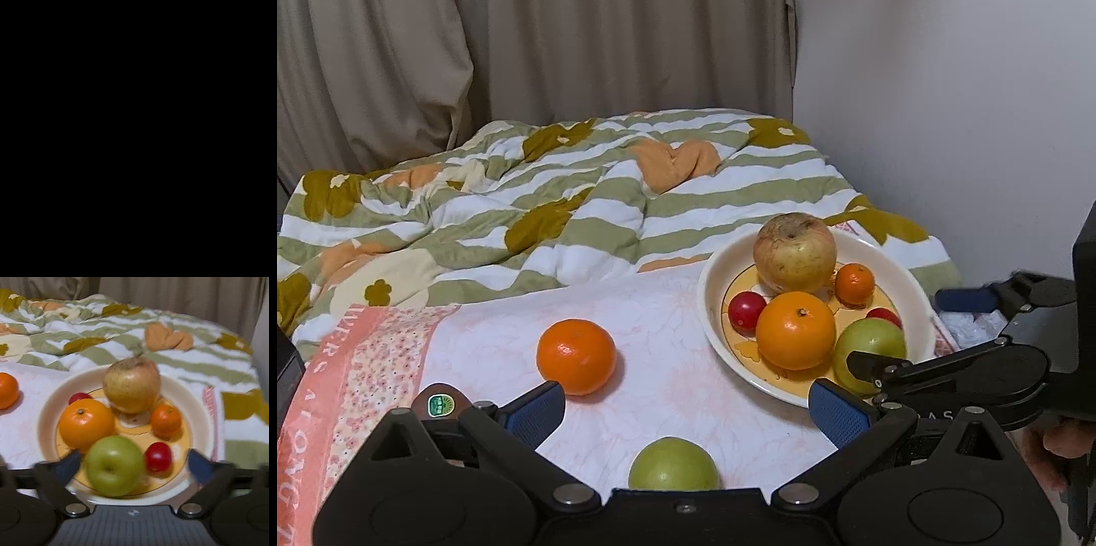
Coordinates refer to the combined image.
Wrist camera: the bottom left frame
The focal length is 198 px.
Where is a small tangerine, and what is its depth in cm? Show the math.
Location: (166, 421)
Edge pixels: (150, 419), (181, 425)
Size in pixels = √((181 - 150)² + (425 - 419)²) = 32 px
True size ≈ 3.6 cm
Distance = focal length × true size / size in pixels = 198 × 3.6 / 32 = 22.3 cm
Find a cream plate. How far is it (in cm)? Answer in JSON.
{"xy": [199, 401], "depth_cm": 23.5}
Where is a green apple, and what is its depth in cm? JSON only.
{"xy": [114, 465], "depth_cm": 14.8}
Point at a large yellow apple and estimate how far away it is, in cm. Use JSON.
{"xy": [131, 385], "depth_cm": 21.2}
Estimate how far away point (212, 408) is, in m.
0.28
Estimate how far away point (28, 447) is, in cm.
21.0
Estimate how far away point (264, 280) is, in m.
0.77
